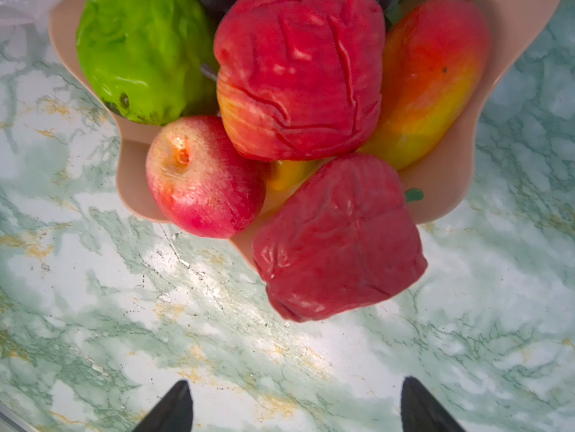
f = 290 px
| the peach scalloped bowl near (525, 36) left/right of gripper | right |
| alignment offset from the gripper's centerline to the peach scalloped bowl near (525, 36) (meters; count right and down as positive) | [0.107, -0.102] |
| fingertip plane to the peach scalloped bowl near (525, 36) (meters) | 0.092 |
